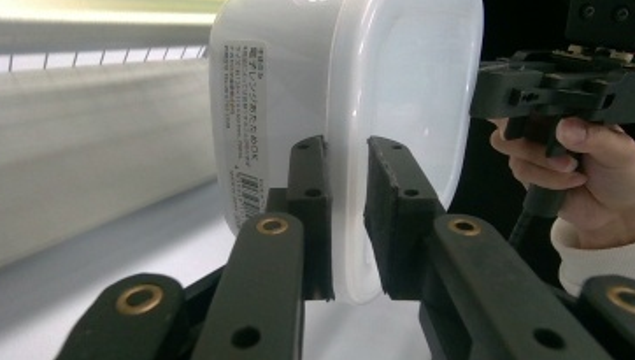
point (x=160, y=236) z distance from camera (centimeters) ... 33.4
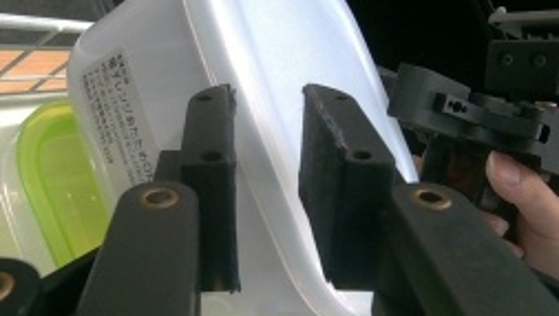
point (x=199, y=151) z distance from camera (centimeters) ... 8.5
